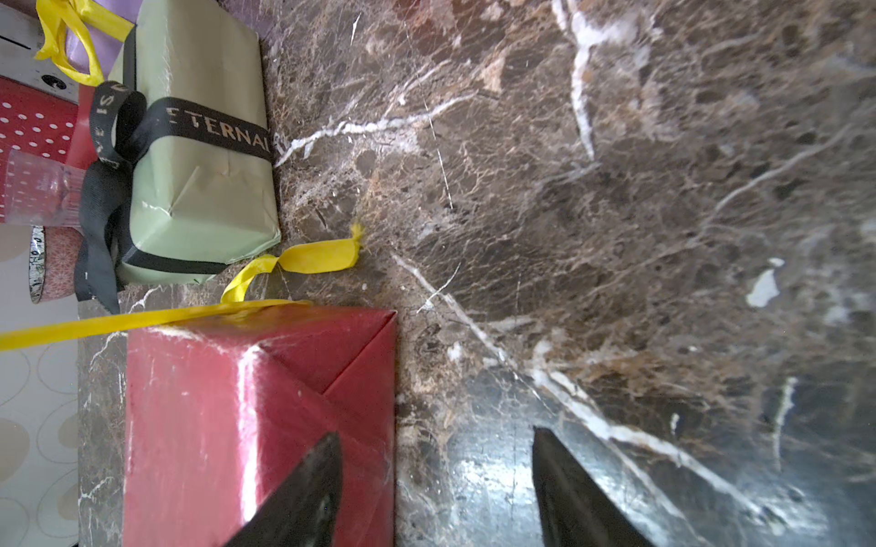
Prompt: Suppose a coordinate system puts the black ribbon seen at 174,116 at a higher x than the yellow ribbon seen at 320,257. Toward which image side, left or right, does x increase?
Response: Left

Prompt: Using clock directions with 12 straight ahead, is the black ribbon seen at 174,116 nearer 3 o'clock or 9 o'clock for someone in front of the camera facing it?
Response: 3 o'clock

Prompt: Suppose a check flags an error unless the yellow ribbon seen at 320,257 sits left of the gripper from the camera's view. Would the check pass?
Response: Yes

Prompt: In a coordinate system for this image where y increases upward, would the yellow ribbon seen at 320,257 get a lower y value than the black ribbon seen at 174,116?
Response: Yes

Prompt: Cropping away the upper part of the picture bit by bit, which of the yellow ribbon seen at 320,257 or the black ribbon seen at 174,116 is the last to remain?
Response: The yellow ribbon

